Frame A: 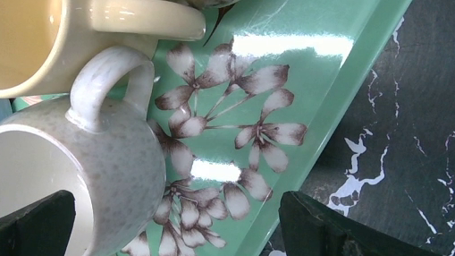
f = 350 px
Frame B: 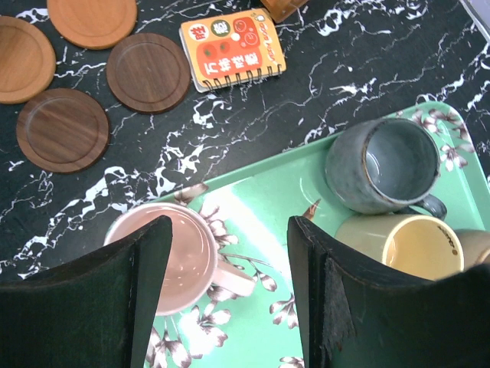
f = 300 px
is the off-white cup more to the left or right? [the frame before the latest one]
left
